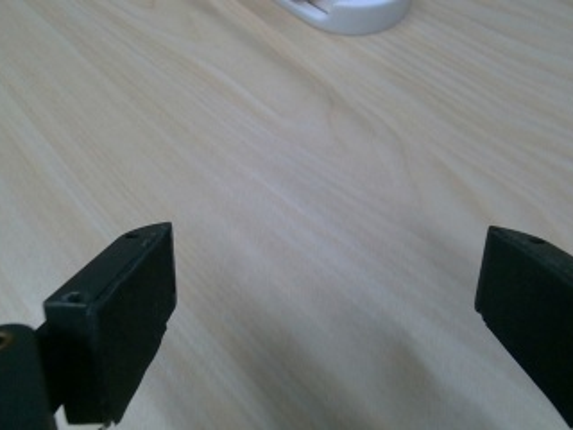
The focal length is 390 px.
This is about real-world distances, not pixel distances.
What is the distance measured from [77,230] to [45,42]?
0.12m

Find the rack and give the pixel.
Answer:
(357, 17)

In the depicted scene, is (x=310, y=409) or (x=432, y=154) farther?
(x=432, y=154)

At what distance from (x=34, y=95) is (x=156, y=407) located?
155 mm

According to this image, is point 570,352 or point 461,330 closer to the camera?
point 570,352

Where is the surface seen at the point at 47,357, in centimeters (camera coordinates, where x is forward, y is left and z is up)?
(6.2, 3.8, -2.3)

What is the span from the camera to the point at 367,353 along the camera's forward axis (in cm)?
12.5

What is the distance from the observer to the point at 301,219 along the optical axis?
5.91 inches

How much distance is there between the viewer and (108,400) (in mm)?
64

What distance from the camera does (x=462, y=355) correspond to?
12.5 centimetres

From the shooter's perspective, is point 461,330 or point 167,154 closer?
point 461,330

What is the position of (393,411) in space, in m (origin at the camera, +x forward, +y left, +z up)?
(0.117, -0.032, -0.059)

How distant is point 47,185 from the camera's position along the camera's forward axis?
15.9 cm

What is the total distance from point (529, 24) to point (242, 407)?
0.24m

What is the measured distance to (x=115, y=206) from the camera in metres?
0.15

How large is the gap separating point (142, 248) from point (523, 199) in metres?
0.15

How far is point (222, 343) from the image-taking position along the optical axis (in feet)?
0.42

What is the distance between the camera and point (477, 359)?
12.4cm
